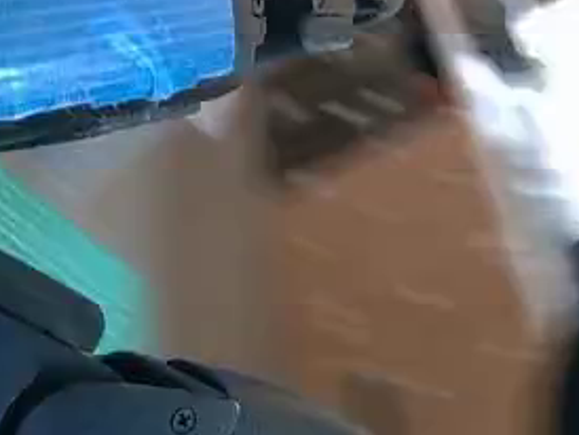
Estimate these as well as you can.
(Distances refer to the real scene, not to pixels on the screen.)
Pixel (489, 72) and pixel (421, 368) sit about 4.4 feet from each other.
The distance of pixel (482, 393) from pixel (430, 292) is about 1.3 feet.
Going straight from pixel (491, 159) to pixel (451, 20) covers 2.6 feet.
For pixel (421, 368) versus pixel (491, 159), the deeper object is pixel (491, 159).
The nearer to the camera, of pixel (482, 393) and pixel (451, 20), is pixel (482, 393).
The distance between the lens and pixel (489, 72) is 10.4 feet.
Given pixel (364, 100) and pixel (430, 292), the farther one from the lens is pixel (364, 100).
